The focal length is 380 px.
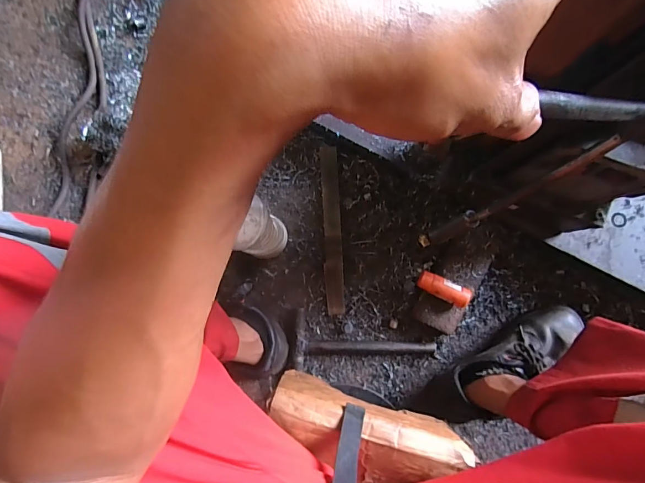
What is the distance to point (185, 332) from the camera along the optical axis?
6.20 inches

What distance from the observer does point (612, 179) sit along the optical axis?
43.3 cm

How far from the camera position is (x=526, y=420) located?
531 mm

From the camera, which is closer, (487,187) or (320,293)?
(487,187)

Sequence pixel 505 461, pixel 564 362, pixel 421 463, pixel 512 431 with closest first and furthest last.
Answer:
pixel 505 461, pixel 421 463, pixel 564 362, pixel 512 431

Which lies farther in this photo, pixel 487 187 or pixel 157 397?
pixel 487 187

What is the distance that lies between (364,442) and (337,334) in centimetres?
26.1

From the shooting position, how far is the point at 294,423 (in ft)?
1.554

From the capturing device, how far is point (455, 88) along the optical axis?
3.79 inches

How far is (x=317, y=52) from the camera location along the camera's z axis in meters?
0.073

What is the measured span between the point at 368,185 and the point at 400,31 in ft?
2.141

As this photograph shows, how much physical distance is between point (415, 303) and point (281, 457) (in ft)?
1.272

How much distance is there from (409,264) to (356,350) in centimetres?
18.8

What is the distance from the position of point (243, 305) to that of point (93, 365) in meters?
0.486

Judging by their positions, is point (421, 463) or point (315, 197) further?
point (315, 197)

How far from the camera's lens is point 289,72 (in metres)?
0.074

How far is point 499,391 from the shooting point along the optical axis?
58.0cm

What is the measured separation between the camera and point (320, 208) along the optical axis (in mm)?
738

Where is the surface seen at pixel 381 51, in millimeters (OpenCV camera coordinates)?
(12, -40, 78)

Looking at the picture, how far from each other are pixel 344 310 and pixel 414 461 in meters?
0.293

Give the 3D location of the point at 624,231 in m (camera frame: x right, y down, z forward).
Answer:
(0.514, -0.018, 0.634)

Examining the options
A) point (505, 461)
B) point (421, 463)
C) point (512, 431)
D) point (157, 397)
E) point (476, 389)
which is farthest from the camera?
point (512, 431)

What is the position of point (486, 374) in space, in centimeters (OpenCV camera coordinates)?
(26.4, 21.4, 61.1)
